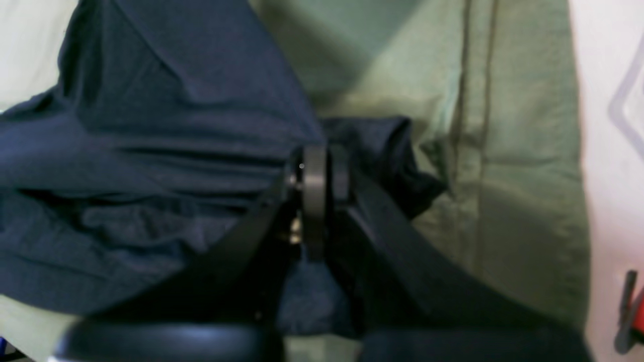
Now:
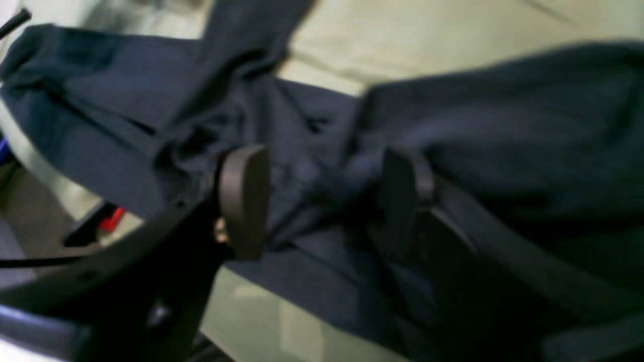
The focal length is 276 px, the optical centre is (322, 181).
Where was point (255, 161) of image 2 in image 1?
on the gripper
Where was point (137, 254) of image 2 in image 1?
on the gripper
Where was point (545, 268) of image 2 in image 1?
on the gripper
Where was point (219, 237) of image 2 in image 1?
on the gripper
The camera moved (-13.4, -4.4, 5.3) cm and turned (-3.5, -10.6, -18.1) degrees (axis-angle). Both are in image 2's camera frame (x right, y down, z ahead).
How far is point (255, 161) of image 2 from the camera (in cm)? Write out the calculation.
Same point in image 1: it moves with the camera, so can't triangulate
Estimated depth ≈ 9.0 cm
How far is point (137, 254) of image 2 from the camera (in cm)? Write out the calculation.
Same point in image 1: it moves with the camera, so can't triangulate
Estimated depth ≈ 5.7 cm
